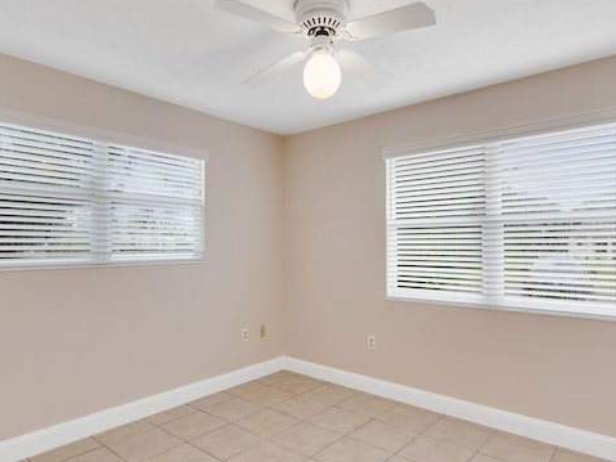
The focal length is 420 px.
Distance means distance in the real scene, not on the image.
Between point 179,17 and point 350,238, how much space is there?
241 cm

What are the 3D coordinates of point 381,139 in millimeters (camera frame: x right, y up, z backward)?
(647, 808, -3750)

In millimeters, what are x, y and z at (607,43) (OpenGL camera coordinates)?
(1727, 1083, -2462)

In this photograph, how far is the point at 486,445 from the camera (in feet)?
9.19

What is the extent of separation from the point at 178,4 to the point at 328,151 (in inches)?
90.2

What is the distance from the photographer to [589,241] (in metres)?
2.73

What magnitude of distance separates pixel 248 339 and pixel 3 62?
9.49 feet

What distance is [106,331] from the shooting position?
303 cm

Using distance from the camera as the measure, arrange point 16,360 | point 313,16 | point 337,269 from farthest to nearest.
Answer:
point 337,269 > point 16,360 > point 313,16

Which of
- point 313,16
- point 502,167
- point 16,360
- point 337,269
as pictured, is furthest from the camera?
point 337,269

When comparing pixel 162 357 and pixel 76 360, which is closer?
pixel 76 360

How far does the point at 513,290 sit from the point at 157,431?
272 cm

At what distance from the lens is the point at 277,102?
135 inches

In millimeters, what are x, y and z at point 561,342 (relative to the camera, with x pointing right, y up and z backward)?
(1659, -732, -2802)

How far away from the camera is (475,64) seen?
2737mm

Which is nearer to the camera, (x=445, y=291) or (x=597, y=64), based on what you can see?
(x=597, y=64)

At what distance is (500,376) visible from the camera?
10.0 feet

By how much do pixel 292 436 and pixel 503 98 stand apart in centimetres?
281

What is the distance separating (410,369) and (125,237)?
251 cm

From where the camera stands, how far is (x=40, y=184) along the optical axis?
2.72 metres

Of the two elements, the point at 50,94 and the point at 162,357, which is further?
the point at 162,357

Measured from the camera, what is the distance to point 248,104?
3.50 m

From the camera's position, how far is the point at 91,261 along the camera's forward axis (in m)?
2.98
